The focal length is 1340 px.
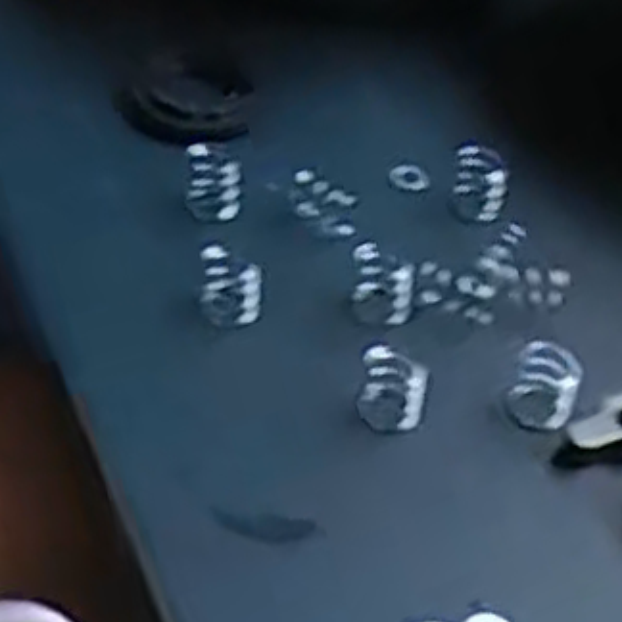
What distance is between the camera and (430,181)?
43.6cm

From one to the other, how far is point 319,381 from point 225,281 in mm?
39

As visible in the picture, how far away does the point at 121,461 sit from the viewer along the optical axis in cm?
35.6

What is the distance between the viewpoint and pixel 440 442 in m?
0.363

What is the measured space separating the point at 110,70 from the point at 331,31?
8.5 centimetres

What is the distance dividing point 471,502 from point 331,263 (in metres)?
0.094

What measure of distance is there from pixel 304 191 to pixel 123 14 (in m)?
0.120

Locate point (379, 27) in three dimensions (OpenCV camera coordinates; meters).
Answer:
(0.025, -0.102, 0.480)

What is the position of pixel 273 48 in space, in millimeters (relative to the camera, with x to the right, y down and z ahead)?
(-14, -95, 485)

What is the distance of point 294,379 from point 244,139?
97mm

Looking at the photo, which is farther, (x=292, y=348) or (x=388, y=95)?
(x=388, y=95)

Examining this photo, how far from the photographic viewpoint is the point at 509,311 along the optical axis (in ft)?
1.301

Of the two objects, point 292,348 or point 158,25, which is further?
point 158,25

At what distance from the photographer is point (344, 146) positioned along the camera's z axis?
1.443 feet

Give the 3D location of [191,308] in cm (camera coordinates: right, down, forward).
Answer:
(-3.6, -0.1, 40.1)

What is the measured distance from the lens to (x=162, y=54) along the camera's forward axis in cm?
48.0

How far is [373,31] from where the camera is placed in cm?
48.1

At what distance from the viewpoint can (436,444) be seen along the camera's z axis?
363 millimetres

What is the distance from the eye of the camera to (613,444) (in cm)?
35.5
